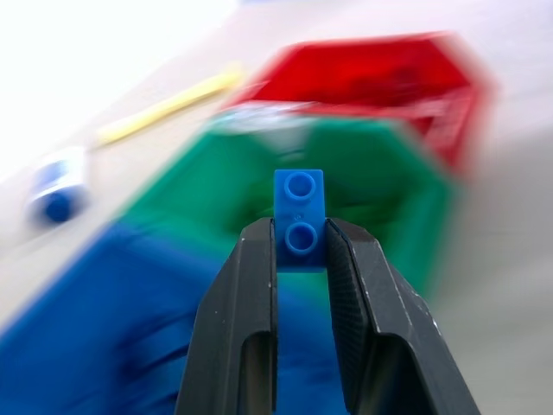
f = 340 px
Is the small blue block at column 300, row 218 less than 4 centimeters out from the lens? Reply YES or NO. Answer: NO
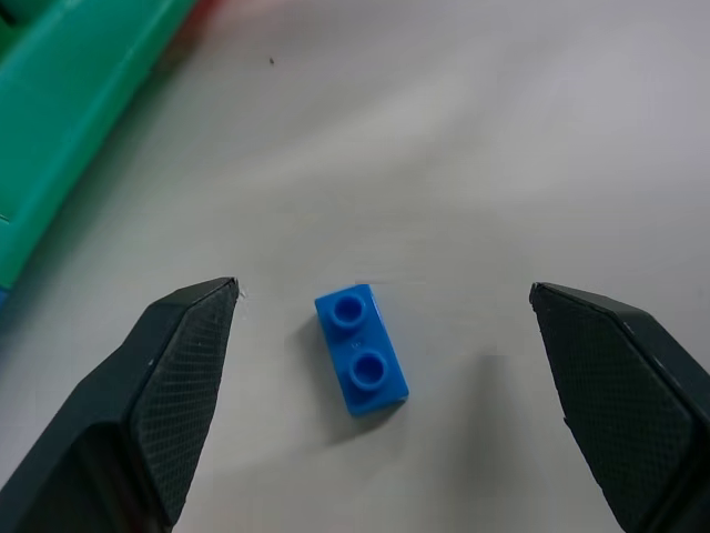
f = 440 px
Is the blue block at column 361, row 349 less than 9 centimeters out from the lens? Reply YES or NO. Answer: NO
